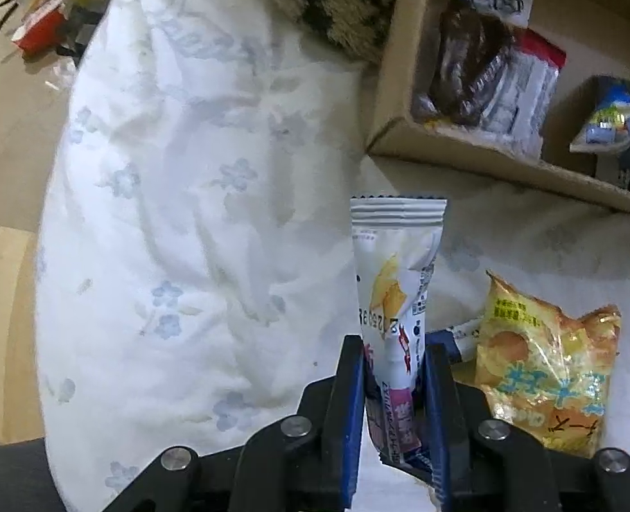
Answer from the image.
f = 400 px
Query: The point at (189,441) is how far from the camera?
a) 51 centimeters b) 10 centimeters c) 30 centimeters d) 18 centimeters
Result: d)
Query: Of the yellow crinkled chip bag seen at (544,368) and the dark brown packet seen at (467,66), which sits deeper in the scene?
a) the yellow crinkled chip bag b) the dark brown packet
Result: b)
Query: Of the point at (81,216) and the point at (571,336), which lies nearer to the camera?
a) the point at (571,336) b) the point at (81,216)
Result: a)
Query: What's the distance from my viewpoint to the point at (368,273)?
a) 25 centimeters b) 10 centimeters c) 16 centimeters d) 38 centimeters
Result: b)
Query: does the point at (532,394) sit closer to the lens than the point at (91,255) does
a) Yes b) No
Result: a)
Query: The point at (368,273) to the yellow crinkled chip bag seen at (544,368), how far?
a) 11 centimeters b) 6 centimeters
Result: a)
